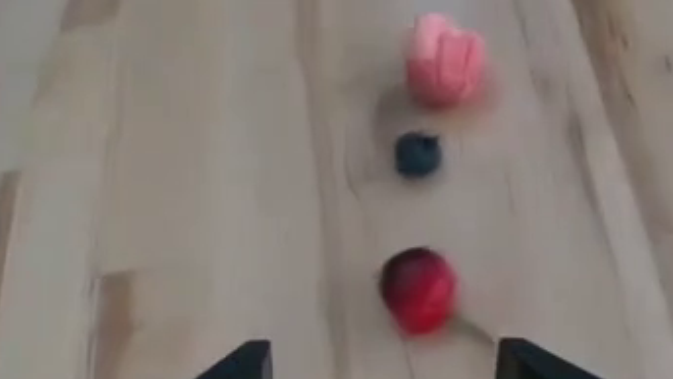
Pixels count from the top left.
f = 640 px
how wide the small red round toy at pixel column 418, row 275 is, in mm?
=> about 21 millimetres
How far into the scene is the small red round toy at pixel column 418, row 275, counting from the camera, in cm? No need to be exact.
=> about 17 centimetres
